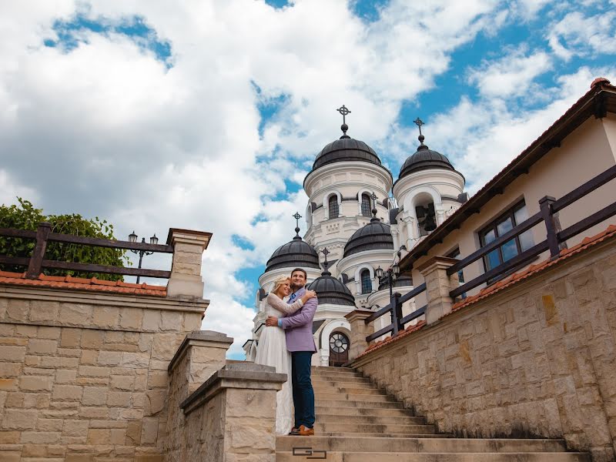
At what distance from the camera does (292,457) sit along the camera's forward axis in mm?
4602

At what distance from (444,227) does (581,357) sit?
7.49 m

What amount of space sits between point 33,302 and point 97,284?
3.01 feet

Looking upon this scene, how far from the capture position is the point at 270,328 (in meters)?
5.55

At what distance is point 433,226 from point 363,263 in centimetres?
1029

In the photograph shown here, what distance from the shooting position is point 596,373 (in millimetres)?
5633

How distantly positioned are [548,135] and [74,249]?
991 centimetres

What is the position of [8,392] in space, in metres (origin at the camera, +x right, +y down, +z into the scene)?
(-4.21, 2.27, 6.88)

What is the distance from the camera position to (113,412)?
7.07m

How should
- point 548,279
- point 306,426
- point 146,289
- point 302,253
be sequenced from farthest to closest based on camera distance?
point 302,253, point 146,289, point 548,279, point 306,426

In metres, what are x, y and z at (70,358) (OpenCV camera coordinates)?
(-3.52, 1.89, 7.24)

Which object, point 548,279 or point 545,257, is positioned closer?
point 548,279

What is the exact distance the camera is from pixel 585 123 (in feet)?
30.5

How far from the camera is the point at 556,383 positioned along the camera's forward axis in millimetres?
6146

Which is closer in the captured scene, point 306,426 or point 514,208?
point 306,426

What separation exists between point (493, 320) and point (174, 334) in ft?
16.2

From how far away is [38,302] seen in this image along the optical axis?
742 centimetres

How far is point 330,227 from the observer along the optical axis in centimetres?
4190

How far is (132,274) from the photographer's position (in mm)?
7967

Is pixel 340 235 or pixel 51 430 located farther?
pixel 340 235

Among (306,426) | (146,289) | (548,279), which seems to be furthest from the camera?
(146,289)

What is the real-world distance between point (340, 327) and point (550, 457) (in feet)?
75.6

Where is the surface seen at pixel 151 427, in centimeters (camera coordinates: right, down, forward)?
(-228, 286, 711)
